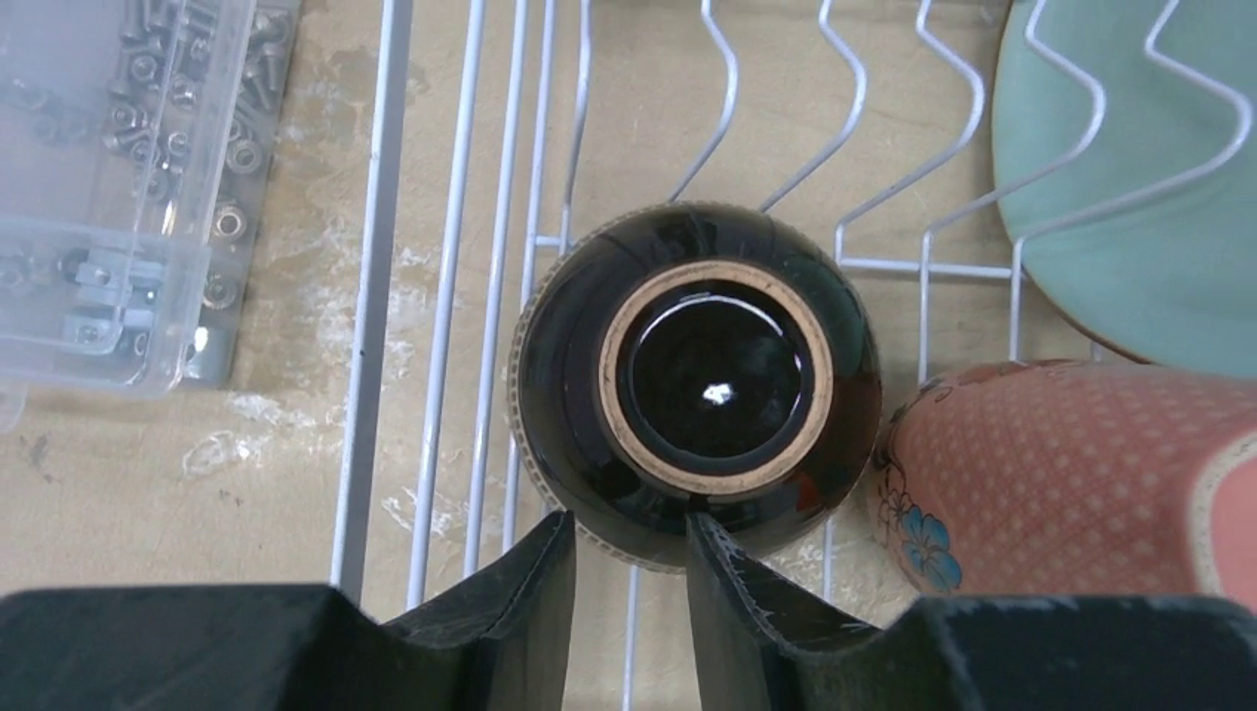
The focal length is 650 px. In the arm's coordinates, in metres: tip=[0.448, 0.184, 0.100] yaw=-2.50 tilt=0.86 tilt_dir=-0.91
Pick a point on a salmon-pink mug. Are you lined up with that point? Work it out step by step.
Salmon-pink mug: at (1068, 474)
Spot straight below the gripper: (630, 519)
Error right in the image: about 0.087 m
Error up in the image: about 0.011 m
Image right, in the arm's axes = (cos(yaw), sin(yaw)) = (cos(-2.50), sin(-2.50)) = (-0.801, -0.598)
Image up, in the arm's axes = (-sin(yaw), cos(yaw)) = (0.598, -0.801)
Move = error right * image right + error up * image up = 0.087 * (-0.801, -0.598) + 0.011 * (0.598, -0.801) = (-0.063, -0.061) m
Goal = tip + move = (0.448, 0.184) + (-0.063, -0.061) = (0.385, 0.123) m
Length of the move = sqrt((-0.063)^2 + (-0.061)^2) = 0.088 m
Lined up (within 0.02 m)? 0.088 >= 0.02, so no
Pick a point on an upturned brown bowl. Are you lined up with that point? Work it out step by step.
Upturned brown bowl: at (694, 388)
Spot straight below the gripper: (630, 519)
Error right in the image: about 0.015 m
Error up in the image: about 0.030 m
Image right, in the arm's axes = (cos(yaw), sin(yaw)) = (cos(-2.50), sin(-2.50)) = (-0.801, -0.598)
Image up, in the arm's axes = (-sin(yaw), cos(yaw)) = (0.598, -0.801)
Move = error right * image right + error up * image up = 0.015 * (-0.801, -0.598) + 0.030 * (0.598, -0.801) = (0.006, -0.033) m
Goal = tip + move = (0.448, 0.184) + (0.006, -0.033) = (0.454, 0.151) m
Length of the move = sqrt(0.006^2 + (-0.033)^2) = 0.034 m
Lined up (within 0.02 m)? 0.034 >= 0.02, so no
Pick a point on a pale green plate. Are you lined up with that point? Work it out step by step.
Pale green plate: at (1149, 267)
Spot straight below the gripper: (630, 519)
Error right in the image: about 0.145 m
Error up in the image: about 0.066 m
Image right, in the arm's axes = (cos(yaw), sin(yaw)) = (cos(-2.50), sin(-2.50)) = (-0.801, -0.598)
Image up, in the arm's axes = (-sin(yaw), cos(yaw)) = (0.598, -0.801)
Move = error right * image right + error up * image up = 0.145 * (-0.801, -0.598) + 0.066 * (0.598, -0.801) = (-0.077, -0.140) m
Goal = tip + move = (0.448, 0.184) + (-0.077, -0.140) = (0.371, 0.044) m
Length of the move = sqrt((-0.077)^2 + (-0.140)^2) = 0.160 m
Lined up (within 0.02 m)? 0.160 >= 0.02, so no
